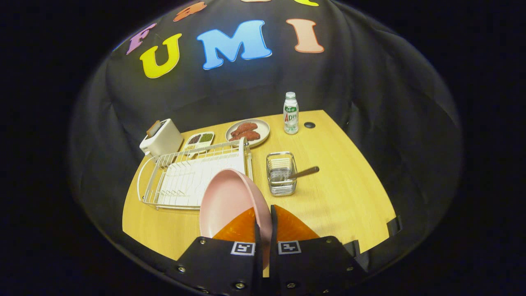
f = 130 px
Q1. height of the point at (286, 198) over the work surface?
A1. About 0.0 in

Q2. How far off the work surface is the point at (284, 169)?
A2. About 1.1 in

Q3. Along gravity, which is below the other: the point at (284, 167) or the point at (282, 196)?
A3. The point at (282, 196)

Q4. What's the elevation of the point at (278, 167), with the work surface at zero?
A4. About 1.5 in

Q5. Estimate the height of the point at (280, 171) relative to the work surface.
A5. About 1.0 in

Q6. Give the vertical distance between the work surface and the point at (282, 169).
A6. About 1.1 in

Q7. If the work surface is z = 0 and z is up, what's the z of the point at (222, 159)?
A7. About 0.6 in

